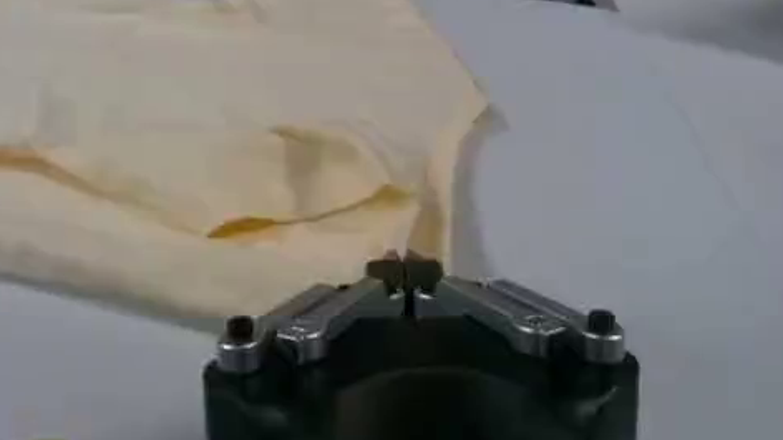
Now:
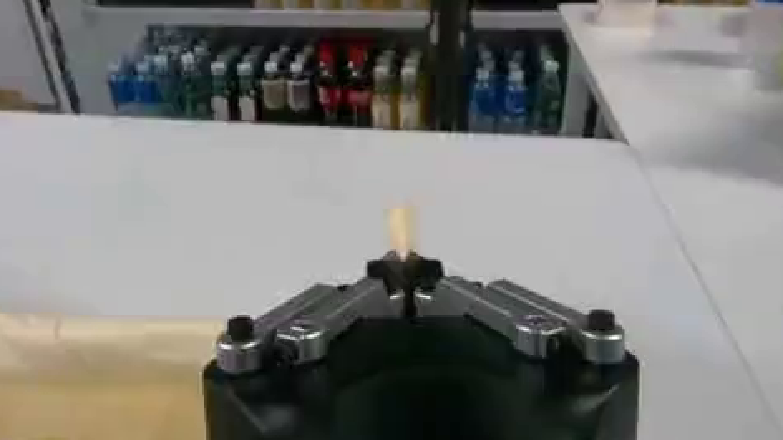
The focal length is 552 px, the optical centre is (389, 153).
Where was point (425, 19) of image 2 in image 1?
out of view
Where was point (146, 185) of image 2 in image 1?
[131, 0]
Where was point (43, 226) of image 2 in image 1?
[20, 23]
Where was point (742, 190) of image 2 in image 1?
[729, 61]
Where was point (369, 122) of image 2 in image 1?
hidden
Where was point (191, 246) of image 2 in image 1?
[181, 53]
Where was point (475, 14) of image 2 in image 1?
out of view
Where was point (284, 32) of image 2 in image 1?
out of view
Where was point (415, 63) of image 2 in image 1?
out of view
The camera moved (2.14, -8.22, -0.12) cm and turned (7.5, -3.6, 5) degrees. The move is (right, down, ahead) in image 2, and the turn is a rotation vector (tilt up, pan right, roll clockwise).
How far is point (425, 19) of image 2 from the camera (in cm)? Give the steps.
Same point in image 1: out of view, so can't triangulate
Depth by eye ≈ 129.8 cm
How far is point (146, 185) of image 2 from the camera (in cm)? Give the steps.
Same point in image 1: (131, 0)
Lens distortion: small
With the camera's turn undone = (131, 0) rotated by (-7.5, 3.6, -5) degrees = (169, 99)
Parallax in y = 99 - 185 = -86 px
Pixels from centre = 99 - 153 = -54 px
Depth = (focal length · move down - pixels from centre · move ahead) / parallax = (552 · (-8.22) - (-54) · (-0.12)) / (-86) = (-4537.44 - 6.48) / (-86) = -4543.92 / (-86) = 52.8 cm
